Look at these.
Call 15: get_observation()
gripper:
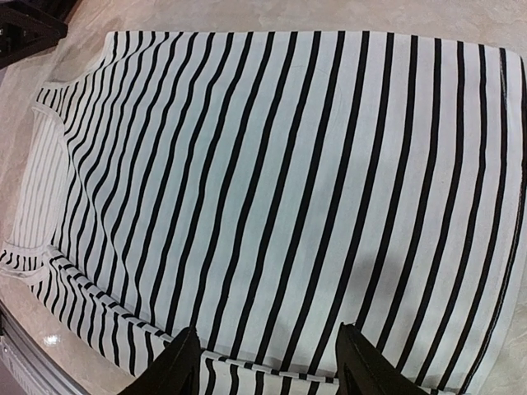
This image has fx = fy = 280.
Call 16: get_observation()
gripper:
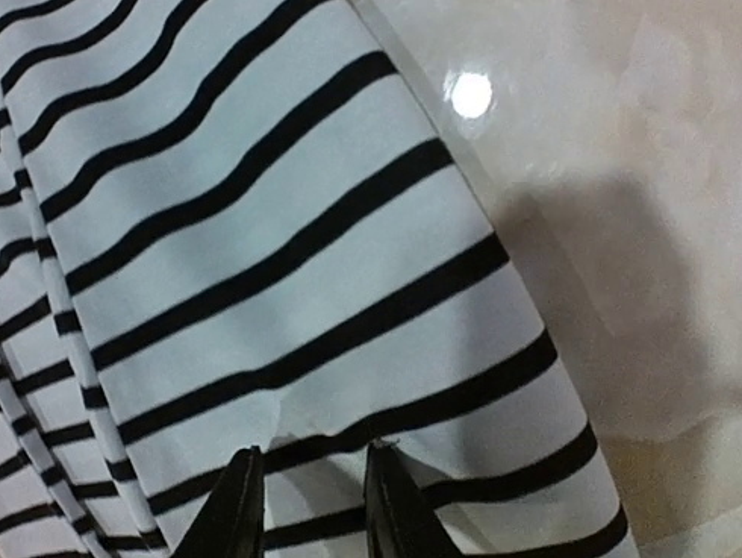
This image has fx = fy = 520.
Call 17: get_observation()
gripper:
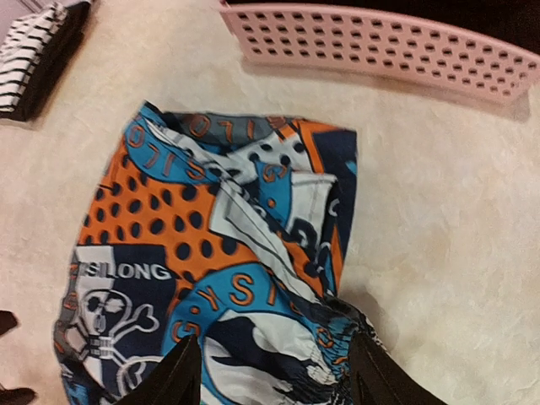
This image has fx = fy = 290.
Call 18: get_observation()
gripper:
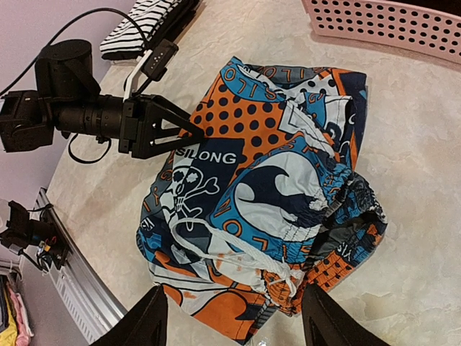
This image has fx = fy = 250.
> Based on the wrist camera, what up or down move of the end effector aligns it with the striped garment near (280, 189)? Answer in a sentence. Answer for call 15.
In the gripper frame, the vertical correction needed to align with the striped garment near (280, 189) is 1.4 cm up.
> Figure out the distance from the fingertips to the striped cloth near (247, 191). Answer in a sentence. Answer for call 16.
Measured at the fingertips, my distance to the striped cloth near (247, 191) is 5.8 cm.
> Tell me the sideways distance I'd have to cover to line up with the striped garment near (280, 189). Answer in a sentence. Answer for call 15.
The side-to-side move that centers the gripper on the striped garment near (280, 189) is 1.0 cm right.
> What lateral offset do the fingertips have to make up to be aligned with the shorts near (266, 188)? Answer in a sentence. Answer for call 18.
The lateral shift required before the jaws line up with the shorts near (266, 188) is 3.3 cm right.
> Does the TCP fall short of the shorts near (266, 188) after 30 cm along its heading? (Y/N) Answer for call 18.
N
